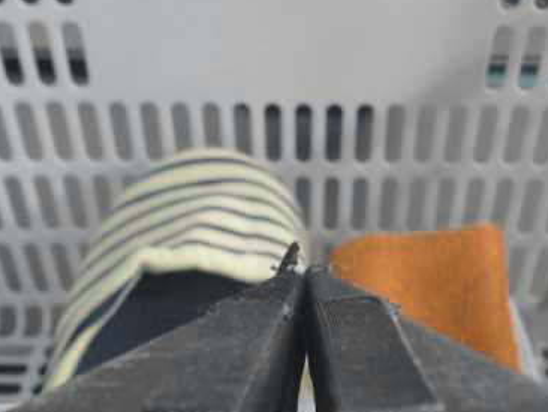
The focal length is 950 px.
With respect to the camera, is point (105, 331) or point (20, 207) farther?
point (20, 207)

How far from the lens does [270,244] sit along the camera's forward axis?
1.355 ft

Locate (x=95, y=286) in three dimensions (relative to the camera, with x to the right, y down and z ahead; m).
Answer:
(-0.076, 0.034, 0.408)

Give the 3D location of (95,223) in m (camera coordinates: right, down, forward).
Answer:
(-0.102, 0.010, 0.550)

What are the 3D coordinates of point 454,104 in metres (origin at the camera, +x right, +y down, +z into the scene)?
(0.094, -0.053, 0.494)

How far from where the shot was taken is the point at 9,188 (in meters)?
0.545

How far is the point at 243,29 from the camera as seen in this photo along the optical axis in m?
0.472

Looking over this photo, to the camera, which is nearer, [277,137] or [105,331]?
[105,331]

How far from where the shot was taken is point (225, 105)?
49.8 cm

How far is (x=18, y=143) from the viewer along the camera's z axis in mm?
518

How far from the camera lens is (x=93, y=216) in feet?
1.795

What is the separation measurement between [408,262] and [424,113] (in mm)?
103

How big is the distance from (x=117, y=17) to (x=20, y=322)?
0.677 ft

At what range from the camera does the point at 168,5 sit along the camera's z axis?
1.529 feet

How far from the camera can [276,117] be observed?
0.515 meters

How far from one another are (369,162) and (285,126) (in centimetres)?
5.0

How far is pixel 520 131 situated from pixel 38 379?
301 mm

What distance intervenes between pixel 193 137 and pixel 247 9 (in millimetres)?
79

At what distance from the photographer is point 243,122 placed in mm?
514

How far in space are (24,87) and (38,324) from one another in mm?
154
